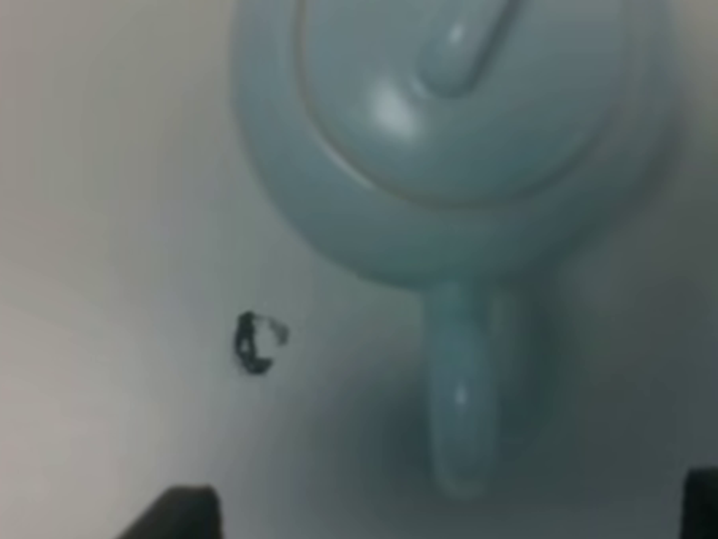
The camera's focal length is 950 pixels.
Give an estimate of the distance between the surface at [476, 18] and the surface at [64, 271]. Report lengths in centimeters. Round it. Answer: about 12 centimeters
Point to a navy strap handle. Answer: not in this picture
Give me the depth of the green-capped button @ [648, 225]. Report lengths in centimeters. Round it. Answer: not in the image
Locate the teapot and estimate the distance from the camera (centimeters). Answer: [455, 72], 13 centimeters
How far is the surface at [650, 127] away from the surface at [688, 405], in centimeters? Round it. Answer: about 6 centimeters
